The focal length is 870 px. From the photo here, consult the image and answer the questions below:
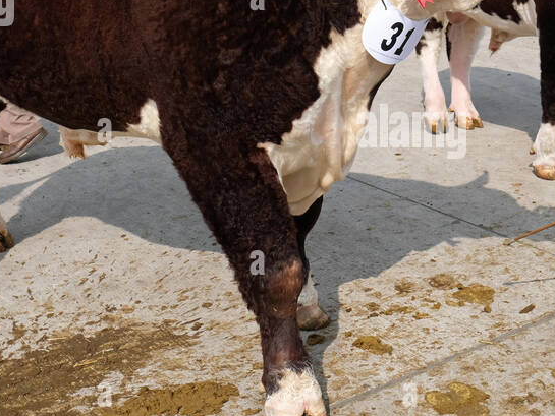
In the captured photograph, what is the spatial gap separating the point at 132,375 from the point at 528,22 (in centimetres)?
334

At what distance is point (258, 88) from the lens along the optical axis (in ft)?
9.23

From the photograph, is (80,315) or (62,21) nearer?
(62,21)

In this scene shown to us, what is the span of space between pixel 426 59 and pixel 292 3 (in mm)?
3994

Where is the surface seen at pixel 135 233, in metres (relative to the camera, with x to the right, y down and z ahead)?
(-0.75, 0.14, 4.94)

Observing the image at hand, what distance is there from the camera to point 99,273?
4.53 m

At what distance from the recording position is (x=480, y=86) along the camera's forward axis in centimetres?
785

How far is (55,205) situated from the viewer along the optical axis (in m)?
5.43

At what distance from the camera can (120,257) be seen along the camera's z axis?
15.3 ft

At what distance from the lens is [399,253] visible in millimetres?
4505

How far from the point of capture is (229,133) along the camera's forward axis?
113 inches

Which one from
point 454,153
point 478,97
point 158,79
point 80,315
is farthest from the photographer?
point 478,97

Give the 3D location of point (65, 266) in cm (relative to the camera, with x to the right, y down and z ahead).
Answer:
(-105, 29, 462)

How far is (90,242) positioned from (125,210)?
0.44 metres

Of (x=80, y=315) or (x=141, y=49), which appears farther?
(x=80, y=315)

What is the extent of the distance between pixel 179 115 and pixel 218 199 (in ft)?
0.99

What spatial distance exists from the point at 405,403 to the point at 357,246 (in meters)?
1.52

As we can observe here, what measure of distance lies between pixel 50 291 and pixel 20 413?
1.09m

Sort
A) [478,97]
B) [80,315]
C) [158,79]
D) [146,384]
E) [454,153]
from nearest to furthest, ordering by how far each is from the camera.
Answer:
[158,79], [146,384], [80,315], [454,153], [478,97]

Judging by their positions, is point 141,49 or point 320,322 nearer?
point 141,49

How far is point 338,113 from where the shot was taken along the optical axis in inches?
119

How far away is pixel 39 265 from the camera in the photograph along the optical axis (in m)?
4.65

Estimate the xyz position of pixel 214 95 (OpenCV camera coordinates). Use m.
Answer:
(-0.20, -0.36, 2.84)
